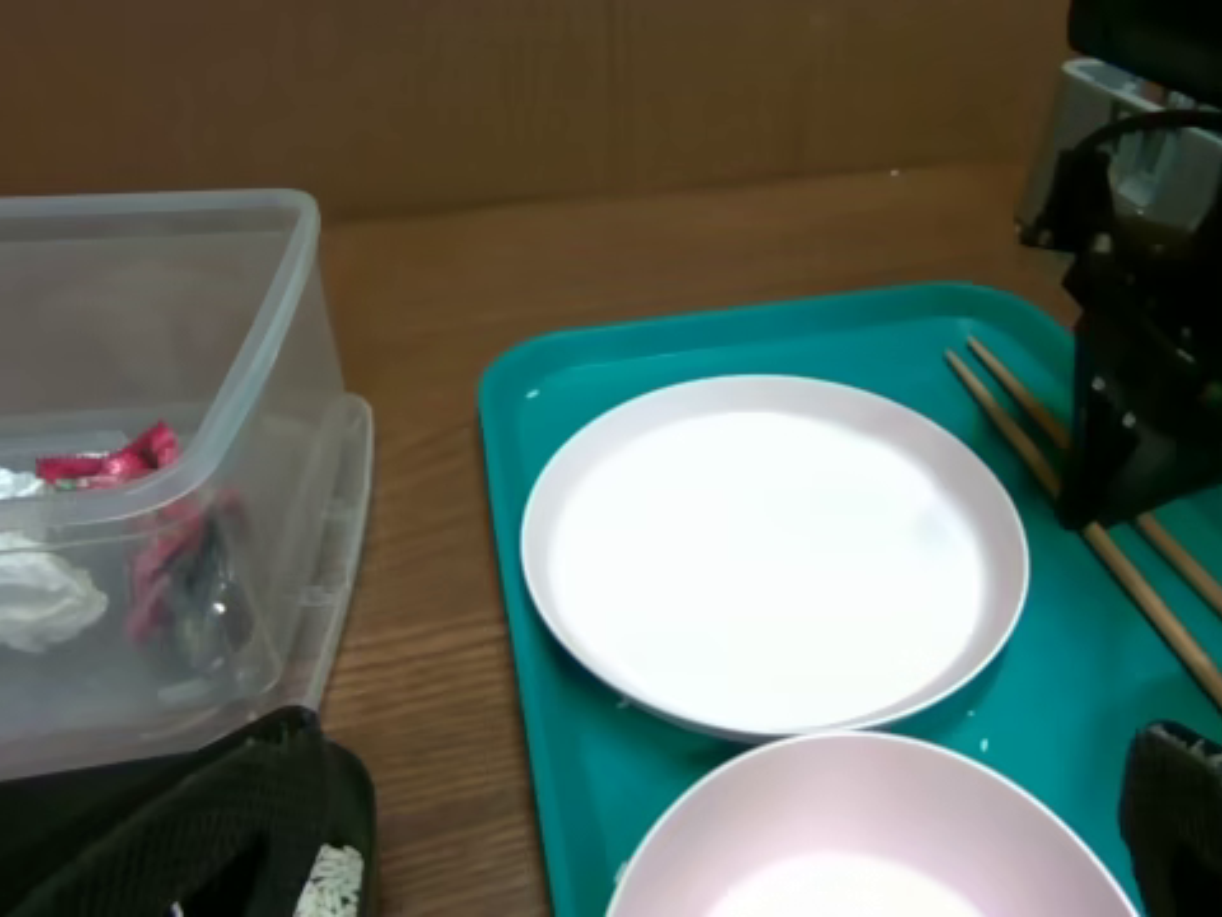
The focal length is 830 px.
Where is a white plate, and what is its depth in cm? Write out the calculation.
Pixel: (775, 546)
Edges: (523, 557), (1027, 557)
Span in the image = 1027 − 523 = 504 px
True span ≈ 18.1 cm
Distance = focal length × true span ÷ span in the image = 830 × 18.1 ÷ 504 = 29.8 cm
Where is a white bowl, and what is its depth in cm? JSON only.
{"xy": [849, 824], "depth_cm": 21.4}
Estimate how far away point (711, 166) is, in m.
0.613
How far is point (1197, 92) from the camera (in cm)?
24.9
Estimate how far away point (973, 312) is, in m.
0.466
